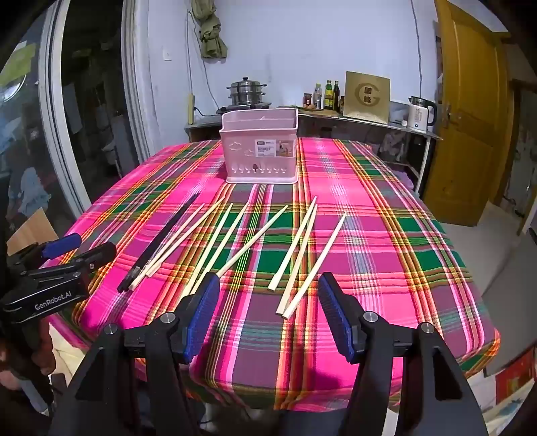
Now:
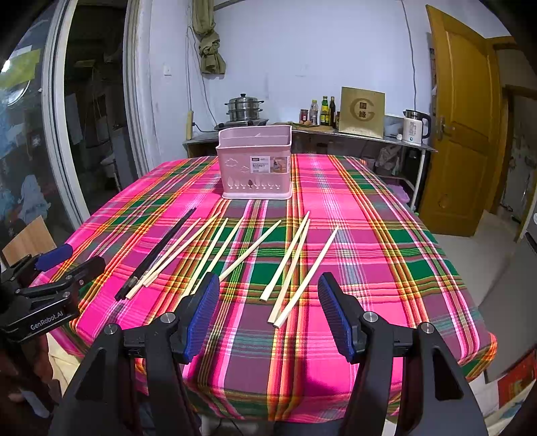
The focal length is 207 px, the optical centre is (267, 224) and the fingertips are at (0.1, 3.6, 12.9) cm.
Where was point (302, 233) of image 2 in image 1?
[310, 219]
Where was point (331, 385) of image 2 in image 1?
[341, 378]
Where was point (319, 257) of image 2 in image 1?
[327, 245]
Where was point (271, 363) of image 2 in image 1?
[280, 356]
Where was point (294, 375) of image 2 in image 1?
[304, 369]
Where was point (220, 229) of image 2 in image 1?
[225, 215]
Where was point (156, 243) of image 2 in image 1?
[159, 231]
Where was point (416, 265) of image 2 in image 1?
[424, 255]
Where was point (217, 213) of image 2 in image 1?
[221, 198]
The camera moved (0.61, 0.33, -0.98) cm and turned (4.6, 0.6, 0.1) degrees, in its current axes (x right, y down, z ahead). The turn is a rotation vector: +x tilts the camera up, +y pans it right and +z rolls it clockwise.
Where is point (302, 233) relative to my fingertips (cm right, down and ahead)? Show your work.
Same point in image 1: (310, 219)
Lens distortion: small
With the camera's turn undone = (310, 219) rotated by (-4.6, -0.6, -0.1) degrees = (308, 236)
Shift in x = 308 - 302 = 6 px, too small to triangulate
Depth by eye ~ 30.9 cm
Right of the camera ~ 5.4 cm
Down from the camera ~ 1.3 cm
From the fingertips = (right, down, depth) - fingertips = (5.4, 1.3, 30.9) - (0.1, 3.6, 12.9) = (5.3, -2.3, 18.0) cm
Would closing now pinch that exact spot? no
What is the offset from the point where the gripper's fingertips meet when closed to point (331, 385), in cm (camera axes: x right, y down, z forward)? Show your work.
Same point in image 1: (341, 378)
Lens distortion: large, but it has little effect on this depth
With the camera's turn undone = (341, 378) rotated by (-4.6, -0.6, -0.1) degrees = (344, 405)
Shift in y = 405 - 385 = 20 px
Pixels from centre = 405 - 224 = 181 px
Depth = (focal length * move down - pixels from centre * move ahead) / shift = (207 * 0.33 - 181 * (-0.98)) / 20 = (68.31 - (-177.38)) / 20 = 245.69 / 20 = 12.3 cm
Right of the camera ~ 5.2 cm
Down from the camera ~ 13.0 cm
From the fingertips = (right, down, depth) - fingertips = (5.2, 13.0, 12.3) - (0.1, 3.6, 12.9) = (5.1, 9.4, -0.6) cm
Would closing now pinch that exact spot? no
